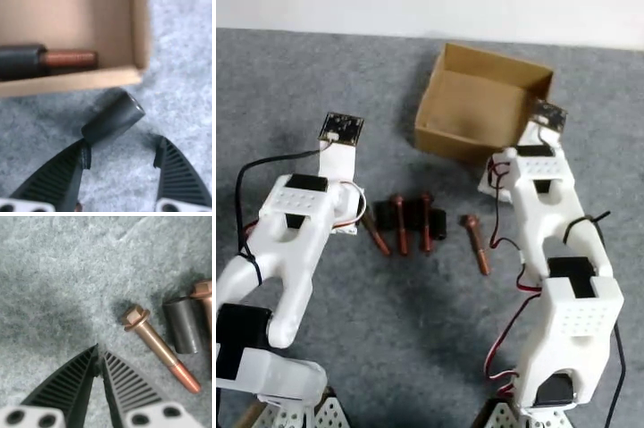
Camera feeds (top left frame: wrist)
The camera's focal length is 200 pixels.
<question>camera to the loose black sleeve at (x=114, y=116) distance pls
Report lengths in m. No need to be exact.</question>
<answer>0.11</answer>
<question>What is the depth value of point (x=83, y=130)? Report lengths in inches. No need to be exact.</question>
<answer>5</answer>
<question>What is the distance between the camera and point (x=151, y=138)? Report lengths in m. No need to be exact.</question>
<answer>0.12</answer>
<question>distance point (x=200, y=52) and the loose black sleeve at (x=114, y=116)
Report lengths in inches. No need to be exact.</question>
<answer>2</answer>
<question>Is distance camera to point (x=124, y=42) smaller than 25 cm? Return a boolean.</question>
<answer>True</answer>
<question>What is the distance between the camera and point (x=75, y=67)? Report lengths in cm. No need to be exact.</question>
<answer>11</answer>
